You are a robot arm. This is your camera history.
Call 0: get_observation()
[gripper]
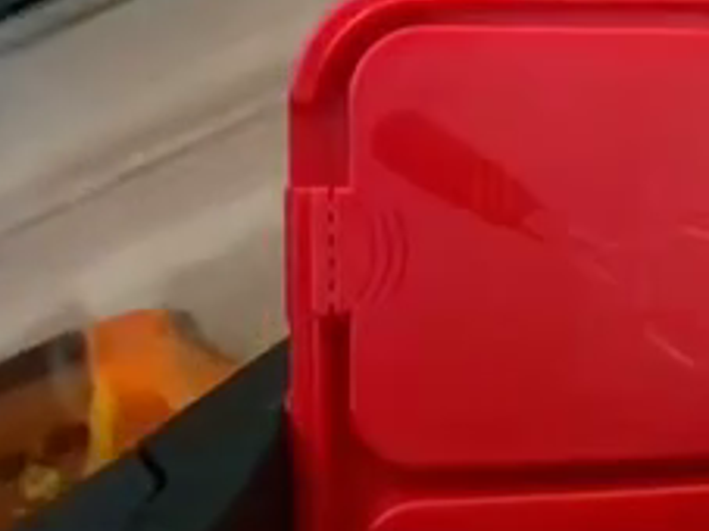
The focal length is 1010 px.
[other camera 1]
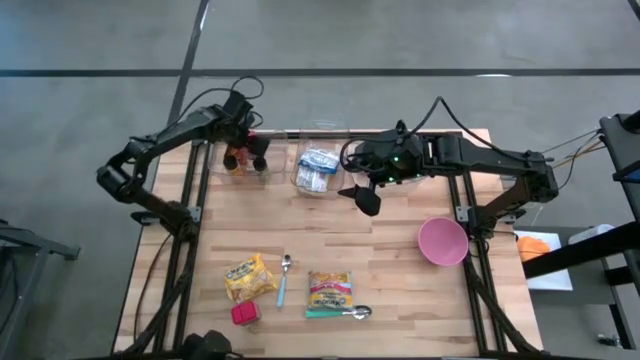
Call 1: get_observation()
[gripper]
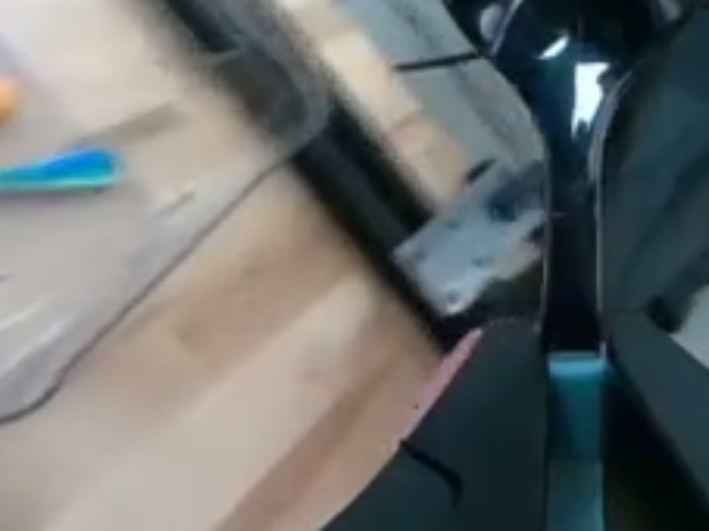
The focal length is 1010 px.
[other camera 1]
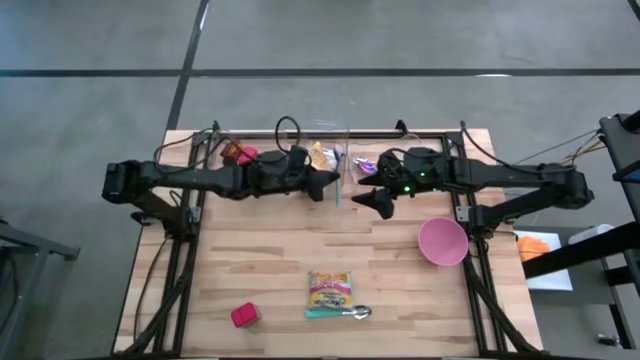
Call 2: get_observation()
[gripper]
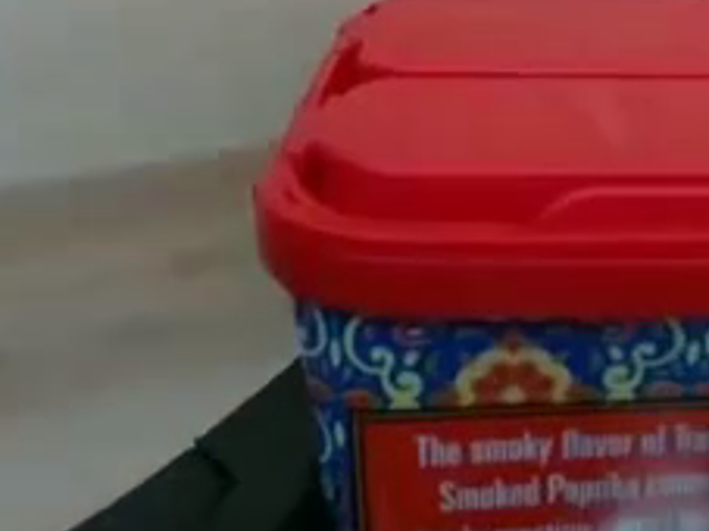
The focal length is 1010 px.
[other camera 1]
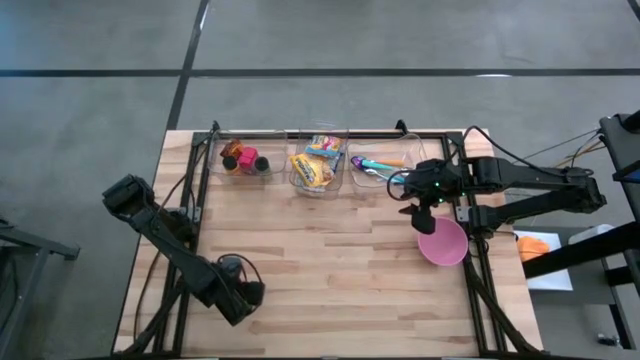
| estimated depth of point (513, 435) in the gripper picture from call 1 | 7.7 cm |
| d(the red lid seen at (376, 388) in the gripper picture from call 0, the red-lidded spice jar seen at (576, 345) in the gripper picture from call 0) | 1.6 cm |
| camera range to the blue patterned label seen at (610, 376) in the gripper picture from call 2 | 6.0 cm |
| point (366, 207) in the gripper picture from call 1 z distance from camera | 59.3 cm |
